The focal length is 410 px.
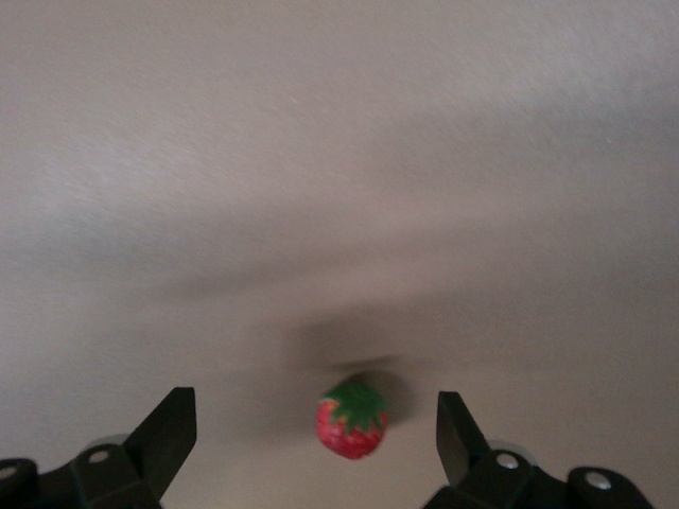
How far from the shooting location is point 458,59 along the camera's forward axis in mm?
157

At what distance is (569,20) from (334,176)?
0.345 feet

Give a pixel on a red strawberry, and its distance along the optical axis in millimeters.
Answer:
(350, 420), 172 millimeters

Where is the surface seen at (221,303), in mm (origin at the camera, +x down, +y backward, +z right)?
(20, -187, -55)

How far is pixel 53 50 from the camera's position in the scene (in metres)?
0.164

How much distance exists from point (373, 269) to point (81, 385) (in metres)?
0.156

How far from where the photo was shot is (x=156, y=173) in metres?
0.174

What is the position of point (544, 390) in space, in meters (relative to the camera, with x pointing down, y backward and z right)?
(0.061, -0.188, 0.093)

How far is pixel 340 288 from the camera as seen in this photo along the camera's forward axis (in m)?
0.182

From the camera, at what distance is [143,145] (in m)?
0.172

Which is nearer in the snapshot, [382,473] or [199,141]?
[199,141]

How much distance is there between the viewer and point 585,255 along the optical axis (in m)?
0.173

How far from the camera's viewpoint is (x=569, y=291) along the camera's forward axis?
6.95 inches

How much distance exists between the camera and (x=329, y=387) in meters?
0.194

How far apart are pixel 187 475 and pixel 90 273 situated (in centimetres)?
11.4

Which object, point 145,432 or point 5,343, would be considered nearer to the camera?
point 145,432

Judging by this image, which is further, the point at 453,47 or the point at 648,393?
the point at 648,393

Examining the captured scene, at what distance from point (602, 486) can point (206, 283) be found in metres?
0.157
